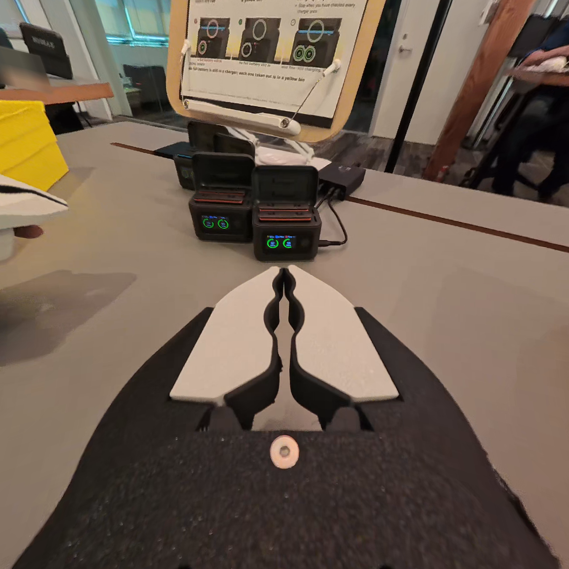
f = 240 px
- Which has the lower depth value, the grey table seen at (x=431, y=308) or the spot at pixel (x=526, y=168)? Answer in a sentence.
- Between the spot at pixel (x=526, y=168) and the grey table seen at (x=431, y=308), the nearer to the camera turns out to be the grey table seen at (x=431, y=308).
- Which has the lower depth value, the spot at pixel (x=547, y=265) or the spot at pixel (x=319, y=404)? Answer in a sentence.
- Between the spot at pixel (x=319, y=404) and the spot at pixel (x=547, y=265), the nearer to the camera turns out to be the spot at pixel (x=319, y=404).
- Which has the lower depth value, the spot at pixel (x=321, y=153) or the spot at pixel (x=135, y=566)? Answer in a sentence.
- Between the spot at pixel (x=135, y=566) and the spot at pixel (x=321, y=153), the nearer to the camera turns out to be the spot at pixel (x=135, y=566).
- Which has the lower depth value, the spot at pixel (x=116, y=330) or the spot at pixel (x=101, y=222)? Answer in a sentence.
- Between the spot at pixel (x=101, y=222) and the spot at pixel (x=116, y=330), the nearer to the camera turns out to be the spot at pixel (x=116, y=330).
